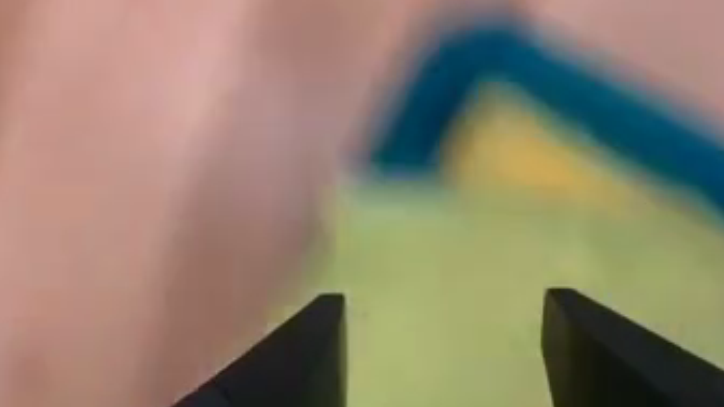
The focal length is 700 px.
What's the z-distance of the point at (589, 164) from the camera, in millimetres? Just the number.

252

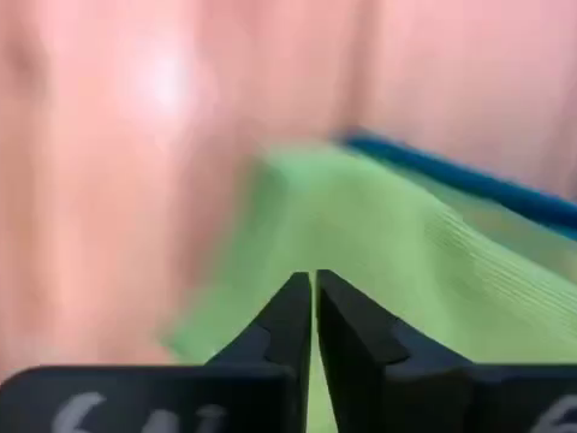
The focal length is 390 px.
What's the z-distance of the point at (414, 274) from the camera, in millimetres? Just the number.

180

